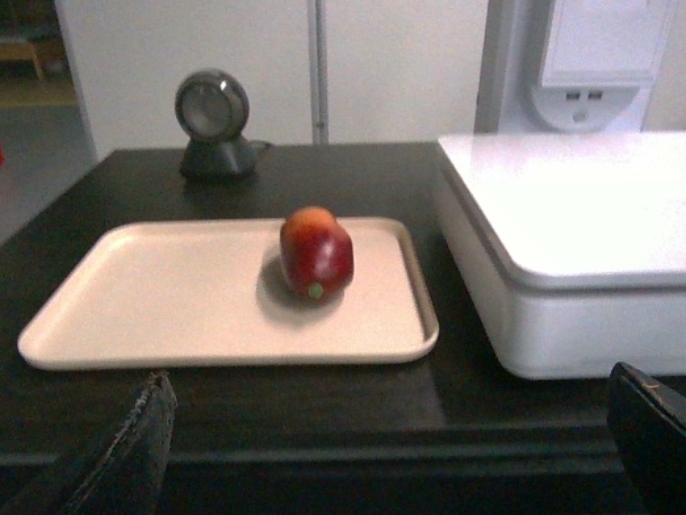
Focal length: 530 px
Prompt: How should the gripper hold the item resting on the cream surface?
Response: Gently, around its sides.

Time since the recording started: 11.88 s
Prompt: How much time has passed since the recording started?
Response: 11.88 seconds have passed since the recording started.

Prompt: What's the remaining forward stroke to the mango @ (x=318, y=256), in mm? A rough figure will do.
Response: 280 millimeters.

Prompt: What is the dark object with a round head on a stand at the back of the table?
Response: It looks like a small webcam or similar device on a base.

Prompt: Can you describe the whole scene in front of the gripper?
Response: A dark table holds a shallow cream tray with a reddish fruit on it, and a large white box-like container sits to the right. A dark round-headed device on a stand is at the back left. Pale panels and white equipment are visible behind the table.

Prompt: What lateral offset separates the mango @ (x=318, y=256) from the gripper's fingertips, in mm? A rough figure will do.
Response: 24 millimeters left or so.

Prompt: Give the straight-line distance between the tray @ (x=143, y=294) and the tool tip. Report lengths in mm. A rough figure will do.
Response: Estimated at 389 millimeters.

